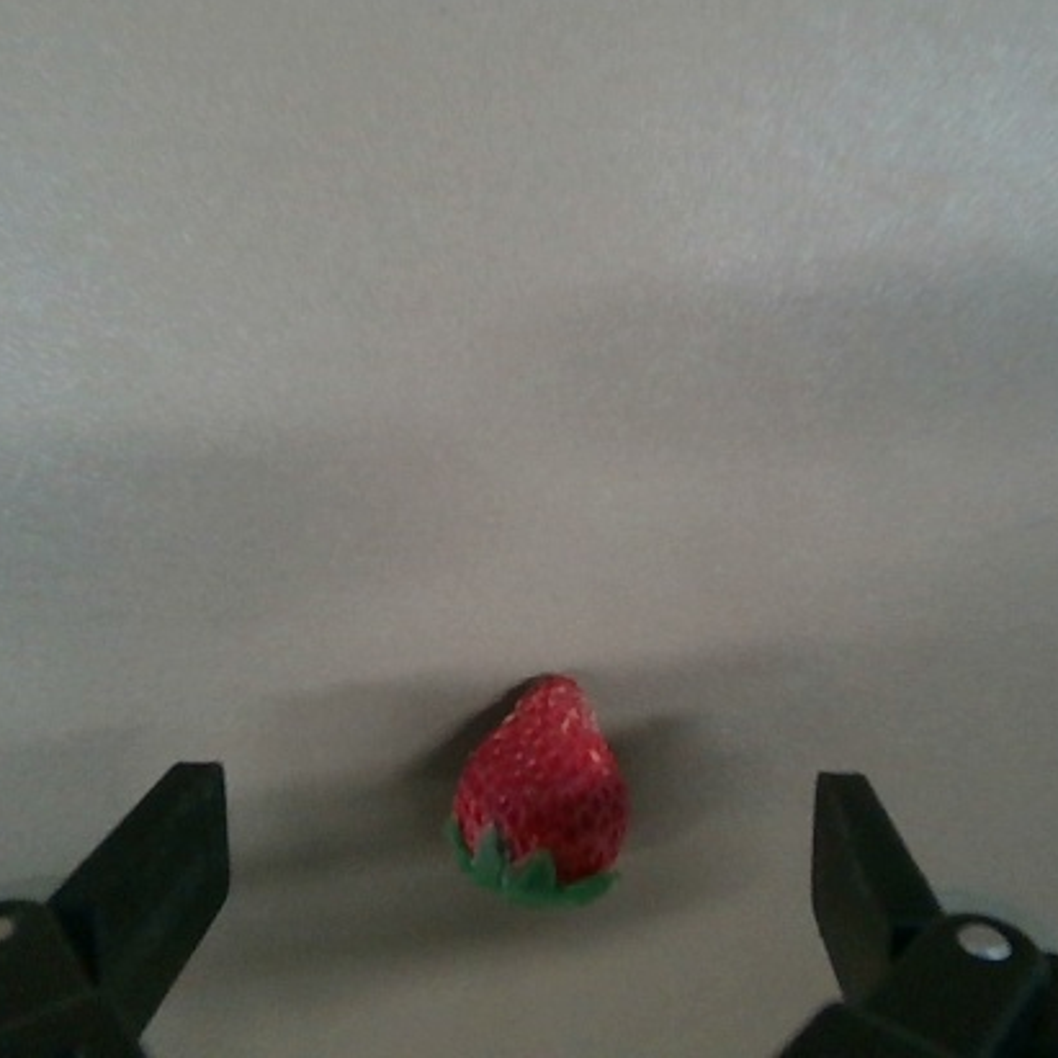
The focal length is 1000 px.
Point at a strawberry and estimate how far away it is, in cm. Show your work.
Pixel: (539, 814)
Edges: (518, 902), (573, 683)
Size in pixels = √((573 − 518)² + (902 − 683)²) = 226 px
True size ≈ 3.8 cm
Distance from the camera = focal length × true size / size in pixels = 1000 × 3.8 / 226 = 16.8 cm
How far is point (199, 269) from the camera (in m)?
0.169
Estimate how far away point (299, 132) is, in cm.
16.8
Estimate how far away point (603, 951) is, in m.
0.191
